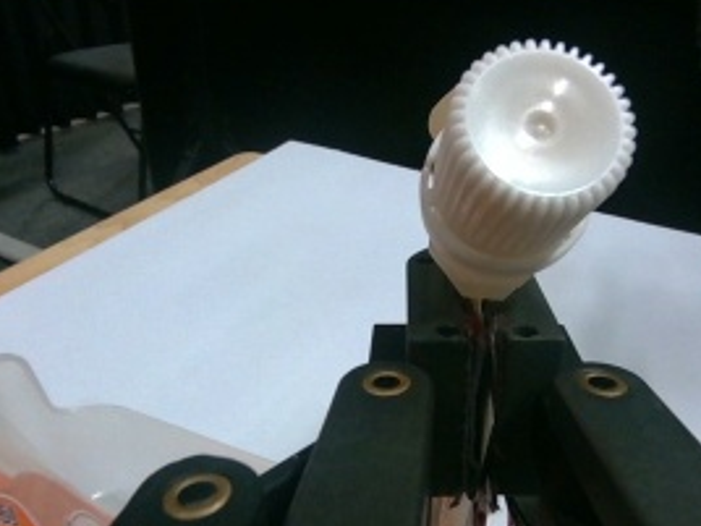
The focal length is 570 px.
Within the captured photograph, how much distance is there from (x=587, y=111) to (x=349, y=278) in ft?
1.283

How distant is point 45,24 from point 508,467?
263.1 cm

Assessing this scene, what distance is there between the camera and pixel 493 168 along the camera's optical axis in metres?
0.069

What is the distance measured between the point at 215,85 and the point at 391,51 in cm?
51.1

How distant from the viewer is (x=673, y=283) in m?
0.475

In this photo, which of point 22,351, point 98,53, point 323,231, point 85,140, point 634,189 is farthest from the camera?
point 85,140

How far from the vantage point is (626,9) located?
3.415 feet

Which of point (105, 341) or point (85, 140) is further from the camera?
point (85, 140)

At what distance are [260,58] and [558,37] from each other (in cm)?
72.4

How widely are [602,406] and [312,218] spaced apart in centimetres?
48.8

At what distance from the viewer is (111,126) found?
8.327 feet

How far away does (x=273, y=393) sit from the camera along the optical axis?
1.133 ft

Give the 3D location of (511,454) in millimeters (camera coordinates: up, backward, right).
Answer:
(-27, -78, 23)

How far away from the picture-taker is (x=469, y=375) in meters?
0.081

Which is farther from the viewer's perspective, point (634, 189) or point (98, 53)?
point (98, 53)

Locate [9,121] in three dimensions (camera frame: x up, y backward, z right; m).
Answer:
(0.521, -2.242, -1.253)

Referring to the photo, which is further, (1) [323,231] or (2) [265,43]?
(2) [265,43]

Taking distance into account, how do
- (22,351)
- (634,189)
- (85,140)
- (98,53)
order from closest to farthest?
(22,351) → (634,189) → (98,53) → (85,140)

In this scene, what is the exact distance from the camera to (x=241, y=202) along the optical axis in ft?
1.855

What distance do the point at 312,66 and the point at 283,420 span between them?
1208mm

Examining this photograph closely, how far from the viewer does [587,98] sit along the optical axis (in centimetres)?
7.0

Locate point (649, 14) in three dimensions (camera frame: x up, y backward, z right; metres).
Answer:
(0.470, -1.026, 0.566)

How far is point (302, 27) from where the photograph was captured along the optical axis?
1364 mm
